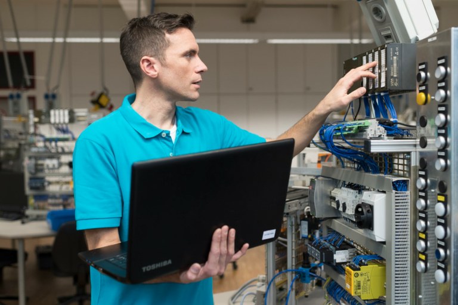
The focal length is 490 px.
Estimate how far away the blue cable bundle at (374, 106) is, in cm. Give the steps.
Edge pixels: (372, 94), (378, 118)
Real size ≈ 7.7 cm
Size in the image = √((378 - 372)² + (118 - 94)²) = 25 px
Depth = focal length · real size / size in the image = 490 · 7.7 / 25 = 150.9 cm
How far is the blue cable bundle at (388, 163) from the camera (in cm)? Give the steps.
Edge pixels: (387, 153), (388, 174)
Real size ≈ 6.1 cm
Size in the image = √((388 - 387)² + (174 - 153)²) = 21 px
Depth = focal length · real size / size in the image = 490 · 6.1 / 21 = 142.3 cm
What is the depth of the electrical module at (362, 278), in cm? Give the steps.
Edge pixels: (344, 280), (385, 280)
Real size ≈ 11.6 cm
Size in the image = 385 - 344 = 41 px
Depth = focal length · real size / size in the image = 490 · 11.6 / 41 = 138.6 cm
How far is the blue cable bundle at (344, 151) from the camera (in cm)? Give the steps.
Edge pixels: (339, 123), (373, 173)
Real size ≈ 19.2 cm
Size in the image = √((373 - 339)² + (173 - 123)²) = 60 px
Depth = focal length · real size / size in the image = 490 · 19.2 / 60 = 156.8 cm
